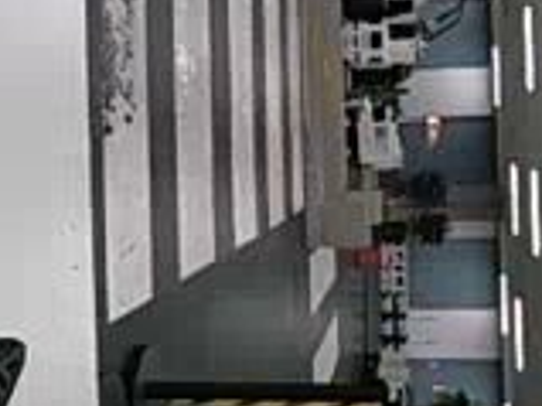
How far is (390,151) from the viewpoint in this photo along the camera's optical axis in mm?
9639

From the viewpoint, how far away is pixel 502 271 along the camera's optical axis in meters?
12.486

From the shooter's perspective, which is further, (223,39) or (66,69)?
(223,39)

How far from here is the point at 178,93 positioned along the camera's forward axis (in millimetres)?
3210

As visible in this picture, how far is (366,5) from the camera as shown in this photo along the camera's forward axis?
9086 millimetres

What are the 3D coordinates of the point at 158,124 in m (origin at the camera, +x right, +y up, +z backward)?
(-0.446, 0.319, -2.956)

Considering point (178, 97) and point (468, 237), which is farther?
point (468, 237)

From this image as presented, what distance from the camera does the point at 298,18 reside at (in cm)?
635.8

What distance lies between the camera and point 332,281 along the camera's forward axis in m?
8.407

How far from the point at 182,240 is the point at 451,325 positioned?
10528 millimetres

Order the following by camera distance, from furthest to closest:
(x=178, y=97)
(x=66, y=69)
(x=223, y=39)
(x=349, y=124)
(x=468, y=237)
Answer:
1. (x=468, y=237)
2. (x=349, y=124)
3. (x=223, y=39)
4. (x=178, y=97)
5. (x=66, y=69)

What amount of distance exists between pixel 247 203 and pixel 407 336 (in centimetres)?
942.9

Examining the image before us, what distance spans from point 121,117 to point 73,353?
6.788ft

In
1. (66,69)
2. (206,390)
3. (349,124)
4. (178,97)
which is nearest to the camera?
(66,69)

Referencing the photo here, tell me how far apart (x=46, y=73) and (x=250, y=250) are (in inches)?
157.38

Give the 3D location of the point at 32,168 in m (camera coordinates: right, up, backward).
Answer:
(-0.170, 0.026, -0.535)

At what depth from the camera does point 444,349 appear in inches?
511.72

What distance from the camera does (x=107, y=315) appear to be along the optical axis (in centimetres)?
248.8

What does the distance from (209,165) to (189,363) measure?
3.067 feet

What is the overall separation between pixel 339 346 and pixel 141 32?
6.653 metres

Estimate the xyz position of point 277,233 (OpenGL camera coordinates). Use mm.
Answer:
(53, -205, -5337)

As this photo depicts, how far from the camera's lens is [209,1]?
3646mm
